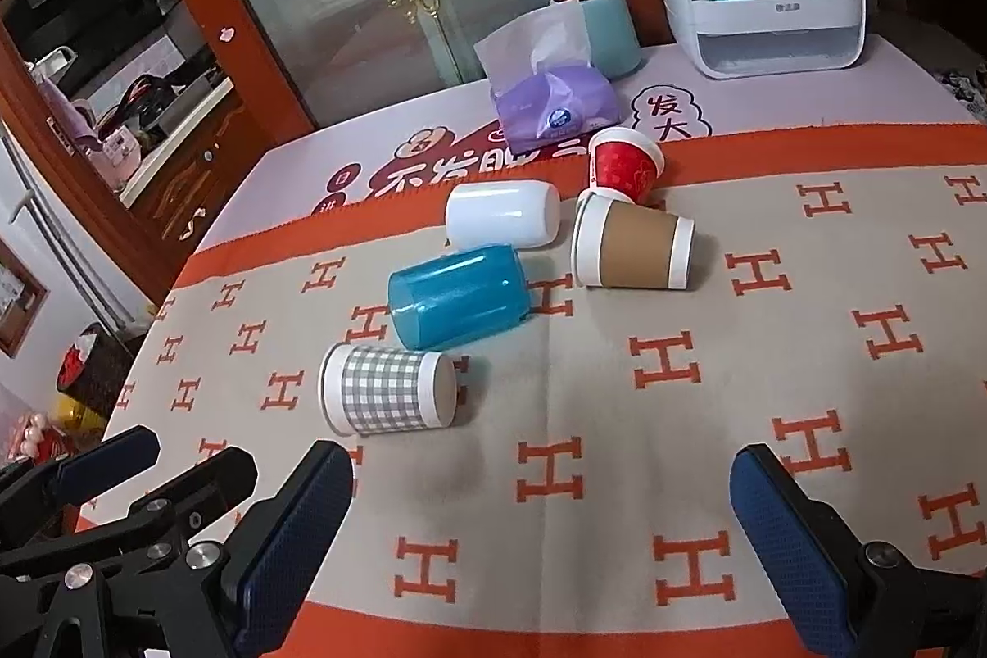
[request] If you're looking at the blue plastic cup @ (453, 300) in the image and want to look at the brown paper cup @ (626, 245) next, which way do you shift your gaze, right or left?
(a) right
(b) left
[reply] (a) right
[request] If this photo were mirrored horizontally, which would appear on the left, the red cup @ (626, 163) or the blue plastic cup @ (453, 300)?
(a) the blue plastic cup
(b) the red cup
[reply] (b) the red cup
